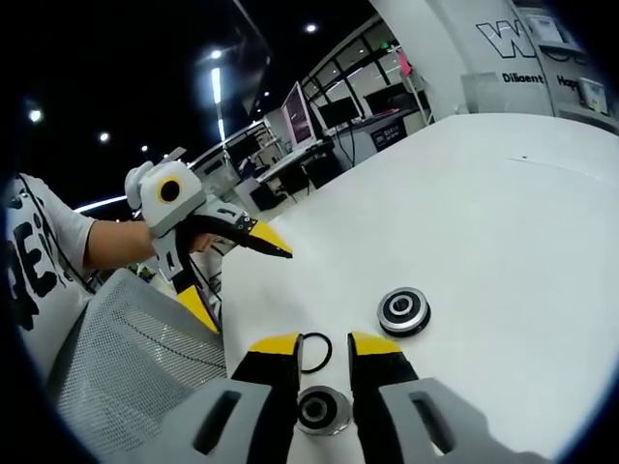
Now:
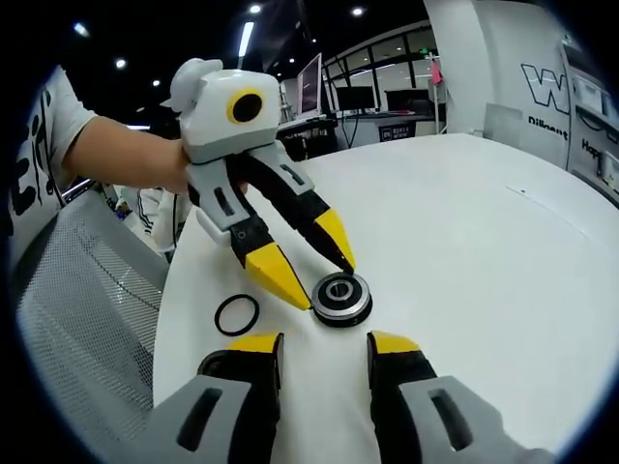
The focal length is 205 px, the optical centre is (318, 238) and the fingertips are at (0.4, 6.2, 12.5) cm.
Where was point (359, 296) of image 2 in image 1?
[418, 306]
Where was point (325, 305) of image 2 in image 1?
[391, 321]
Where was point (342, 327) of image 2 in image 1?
[409, 336]
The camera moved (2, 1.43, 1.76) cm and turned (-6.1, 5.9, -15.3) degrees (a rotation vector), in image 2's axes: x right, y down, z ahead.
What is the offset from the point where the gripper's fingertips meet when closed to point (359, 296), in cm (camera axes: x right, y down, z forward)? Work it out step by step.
Match in image 1: (418, 306)
Lens distortion: too large to triangulate
Depth by eye ≈ 13.7 cm
Right of the camera ≈ 2.9 cm
Down from the camera ≈ 4.1 cm
Offset = (right, down, depth) − fingertips = (2.9, 4.1, 13.7) − (0.4, 6.2, 12.5) = (2.5, -2.1, 1.2) cm
Between the fingers? no
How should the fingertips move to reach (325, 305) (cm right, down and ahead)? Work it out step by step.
Match in image 1: (391, 321)
Lens distortion: too large to triangulate
Depth by eye ≈ 13.7 cm
Right of the camera ≈ 0.5 cm
Down from the camera ≈ 4.7 cm
Offset = (right, down, depth) − fingertips = (0.5, 4.7, 13.7) − (0.4, 6.2, 12.5) = (0.1, -1.5, 1.2) cm
Between the fingers? maybe
